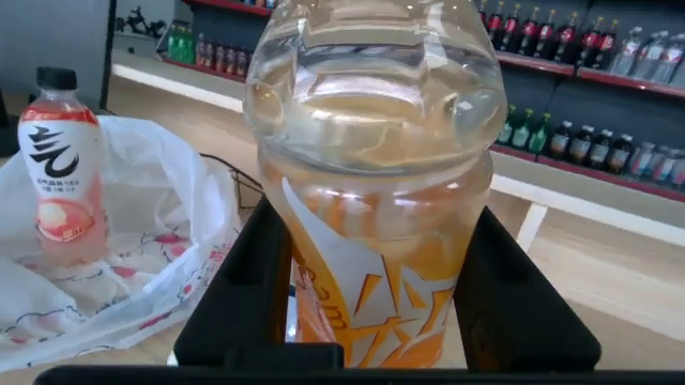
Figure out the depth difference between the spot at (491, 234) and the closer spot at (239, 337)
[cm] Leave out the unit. 2.9
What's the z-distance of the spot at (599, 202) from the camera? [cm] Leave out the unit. 41.3
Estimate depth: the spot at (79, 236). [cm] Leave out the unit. 39.6
